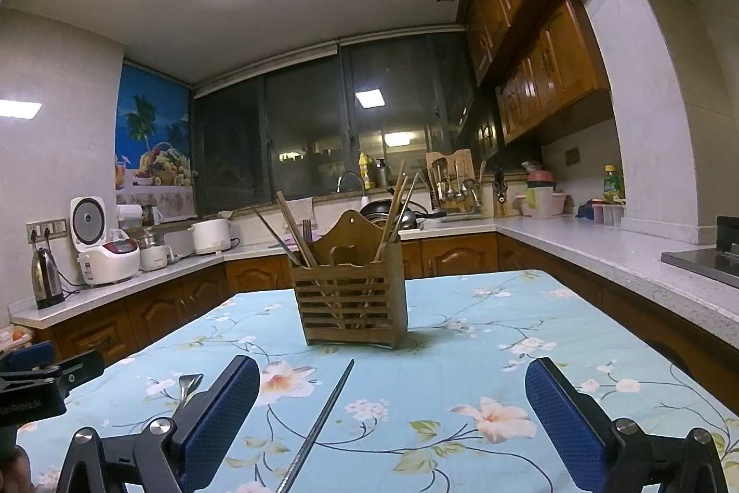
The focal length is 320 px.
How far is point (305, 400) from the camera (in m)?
0.301
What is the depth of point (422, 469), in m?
0.194
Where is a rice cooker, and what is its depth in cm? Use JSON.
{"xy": [211, 235], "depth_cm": 176.7}
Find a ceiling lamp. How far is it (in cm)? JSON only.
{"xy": [370, 99], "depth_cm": 204.5}
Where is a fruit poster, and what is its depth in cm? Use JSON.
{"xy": [154, 172], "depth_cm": 171.2}
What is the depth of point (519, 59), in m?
1.292
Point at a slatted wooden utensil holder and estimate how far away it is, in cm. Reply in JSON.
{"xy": [344, 303], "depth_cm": 42.2}
